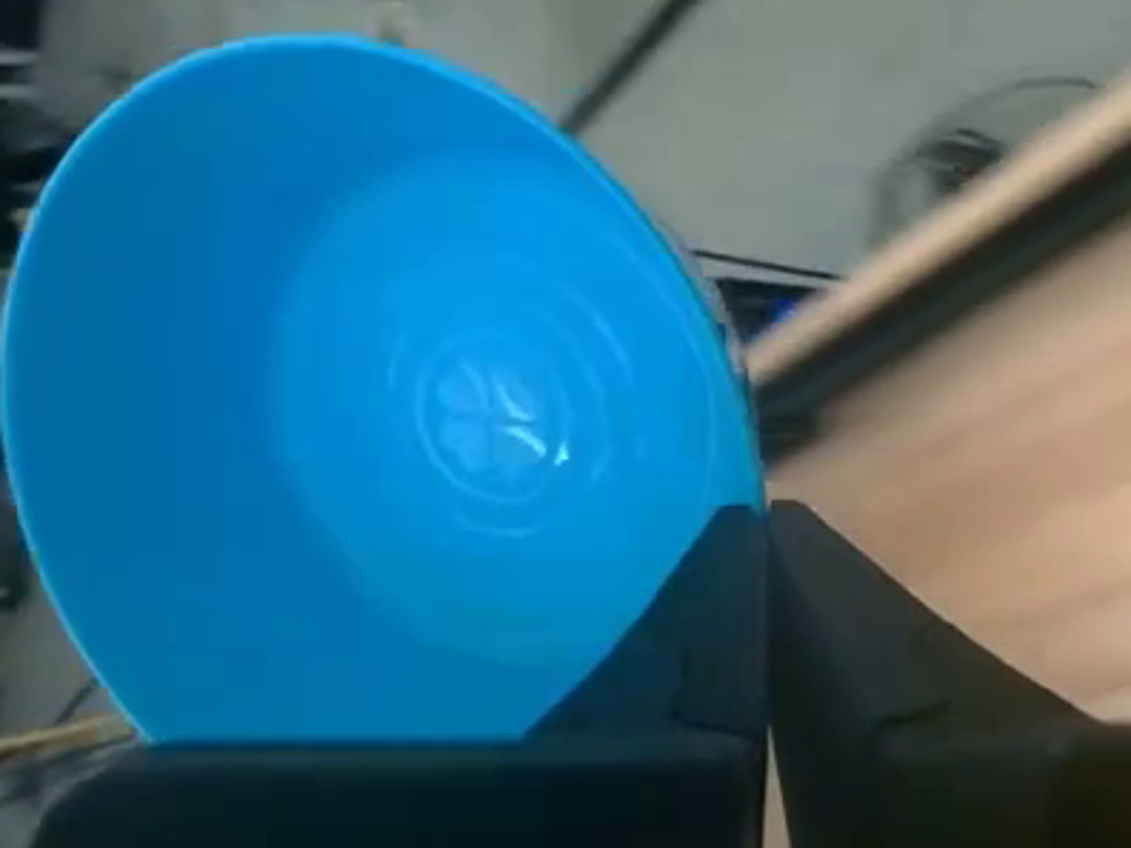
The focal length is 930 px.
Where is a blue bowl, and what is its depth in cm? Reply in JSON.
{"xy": [378, 435], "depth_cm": 16.4}
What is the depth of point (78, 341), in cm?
14.1
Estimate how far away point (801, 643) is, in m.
0.081
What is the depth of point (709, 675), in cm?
6.5
